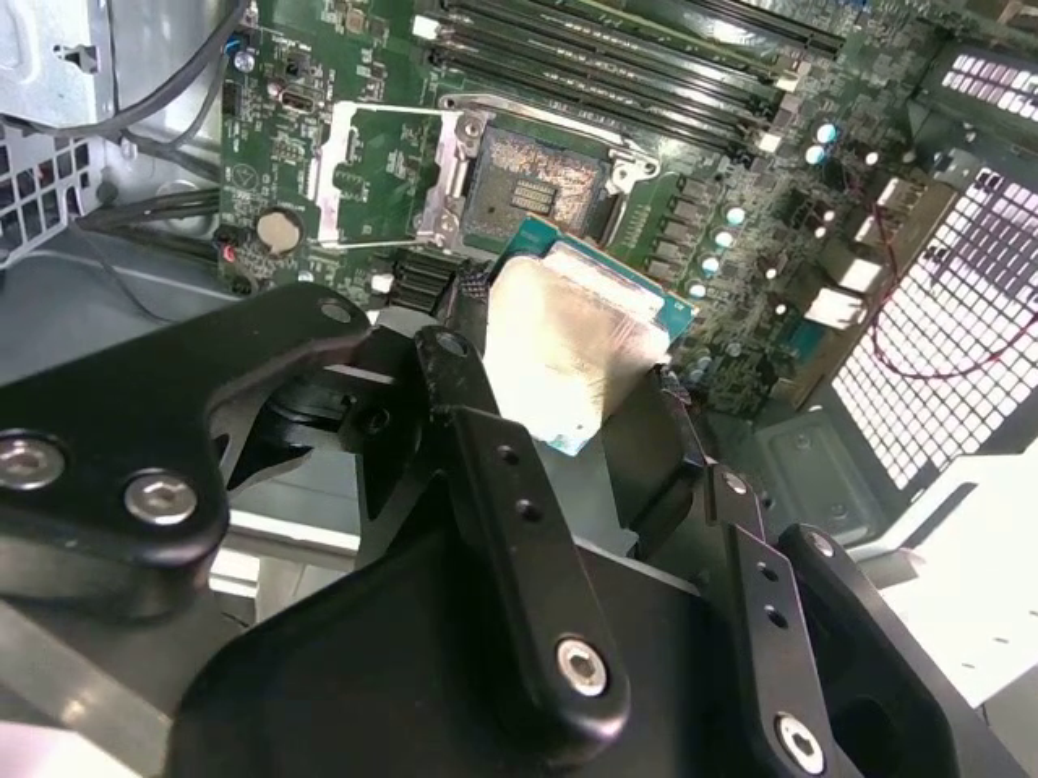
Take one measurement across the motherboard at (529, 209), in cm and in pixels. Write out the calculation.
True size ~ 31.2 cm
Endpoints: (221, 209), (896, 209)
Size in the image = 896 - 221 = 675 px
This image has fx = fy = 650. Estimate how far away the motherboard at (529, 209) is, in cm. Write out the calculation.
Depth = focal length * true size / size in the image = 650 * 31.2 / 675 = 30.0 cm
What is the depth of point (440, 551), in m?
0.077
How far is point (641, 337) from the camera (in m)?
0.141
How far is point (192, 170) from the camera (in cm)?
30.9
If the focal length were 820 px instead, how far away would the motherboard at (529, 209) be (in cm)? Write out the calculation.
Depth = focal length * true size / size in the image = 820 * 31.2 / 675 = 37.9 cm
